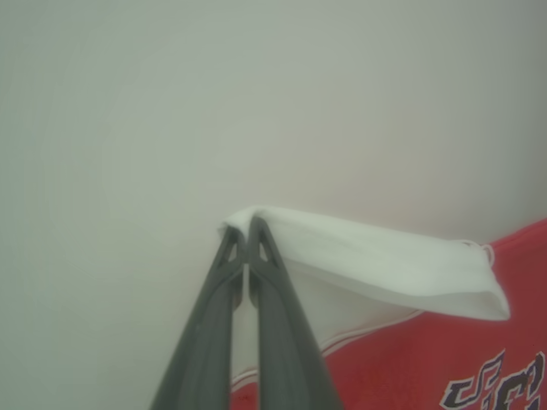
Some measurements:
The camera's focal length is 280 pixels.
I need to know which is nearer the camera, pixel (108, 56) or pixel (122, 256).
pixel (108, 56)
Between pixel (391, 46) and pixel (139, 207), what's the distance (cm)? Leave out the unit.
26
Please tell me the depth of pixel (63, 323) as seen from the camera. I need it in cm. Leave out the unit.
22
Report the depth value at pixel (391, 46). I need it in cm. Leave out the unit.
26
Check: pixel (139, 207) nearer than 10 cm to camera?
nope
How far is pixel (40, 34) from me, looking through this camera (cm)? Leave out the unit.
18
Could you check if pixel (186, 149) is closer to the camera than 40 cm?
yep
